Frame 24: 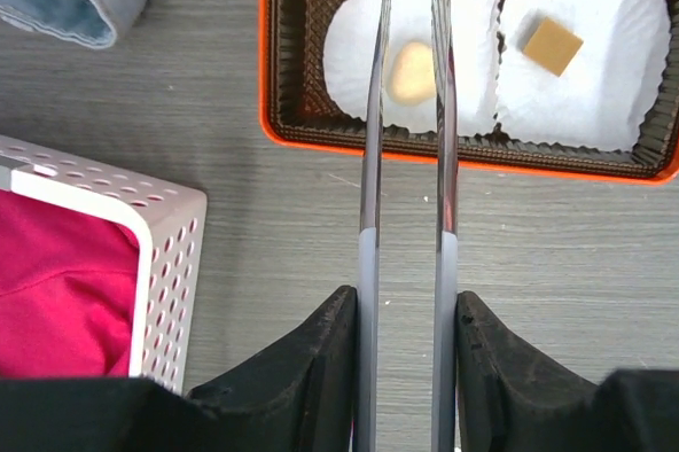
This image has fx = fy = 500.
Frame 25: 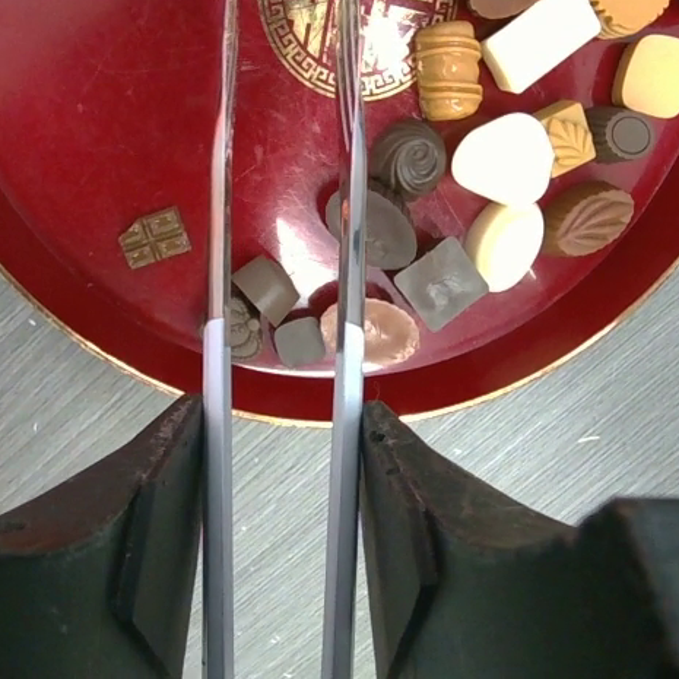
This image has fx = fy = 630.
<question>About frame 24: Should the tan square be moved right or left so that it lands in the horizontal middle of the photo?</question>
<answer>left</answer>
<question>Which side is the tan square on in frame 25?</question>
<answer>right</answer>
